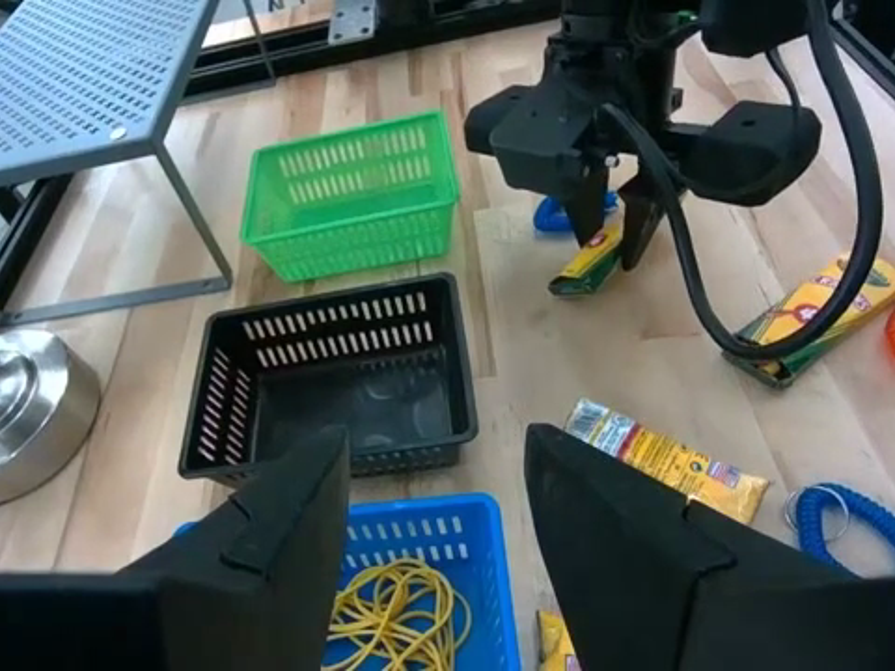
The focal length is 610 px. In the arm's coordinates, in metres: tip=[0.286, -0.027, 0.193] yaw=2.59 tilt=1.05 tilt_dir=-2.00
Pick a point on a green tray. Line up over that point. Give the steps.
Green tray: pixel (353, 189)
Going straight down, the gripper lands at: (498, 644)
Offset right in the image: about -0.079 m
Offset up in the image: about 0.355 m
Image right, in the arm's axes = (cos(yaw), sin(yaw)) = (cos(2.59), sin(2.59)) = (-0.852, 0.524)
Image up, in the arm's axes = (-sin(yaw), cos(yaw)) = (-0.524, -0.852)
Move = offset right * image right + offset up * image up = -0.079 * (-0.852, 0.524) + 0.355 * (-0.524, -0.852) = (-0.119, -0.344) m
Goal = tip + move = (0.286, -0.027) + (-0.119, -0.344) = (0.167, -0.371) m
Distance to move = sqrt((-0.119)^2 + (-0.344)^2) = 0.364 m
Already lined up (within 0.02 m)? 0.364 >= 0.02, so no
